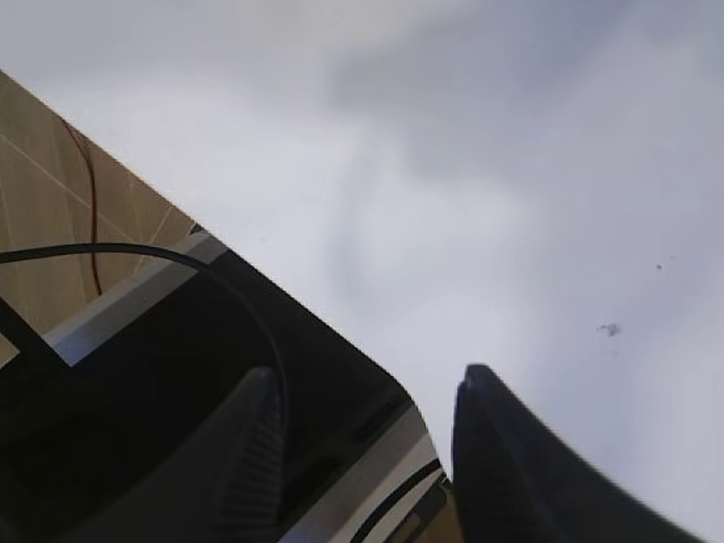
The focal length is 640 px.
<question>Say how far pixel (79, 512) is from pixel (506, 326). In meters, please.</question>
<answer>0.274m</answer>
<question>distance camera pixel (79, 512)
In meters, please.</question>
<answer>0.379m</answer>
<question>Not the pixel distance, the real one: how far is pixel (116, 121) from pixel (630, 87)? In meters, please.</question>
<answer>0.227m</answer>
